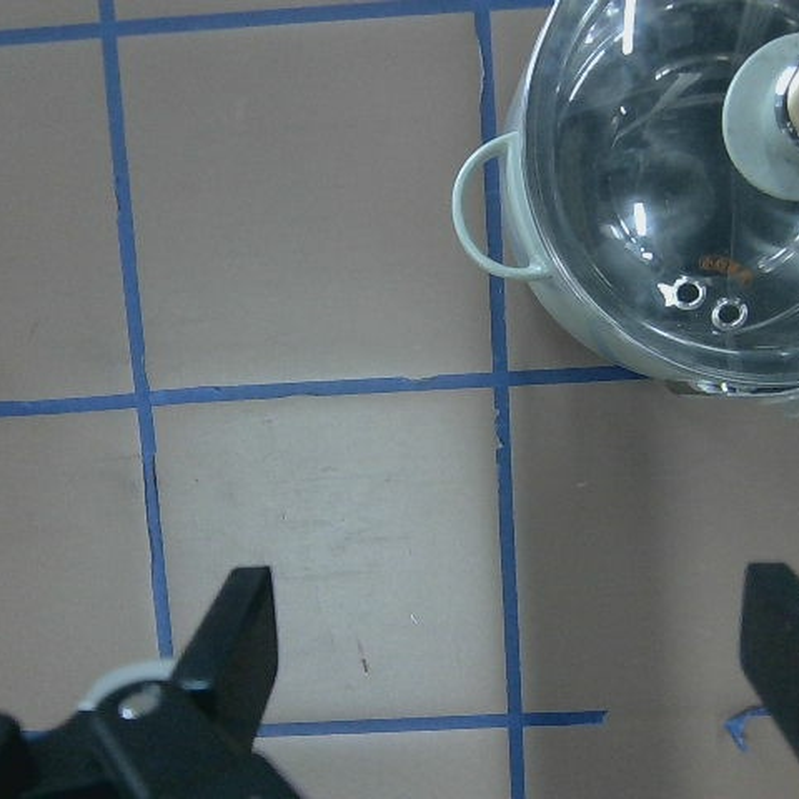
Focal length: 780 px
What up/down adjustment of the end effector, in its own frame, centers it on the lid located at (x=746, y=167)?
up 9.8 cm
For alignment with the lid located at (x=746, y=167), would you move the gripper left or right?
right
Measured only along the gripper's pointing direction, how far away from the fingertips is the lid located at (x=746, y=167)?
approx. 20.2 cm
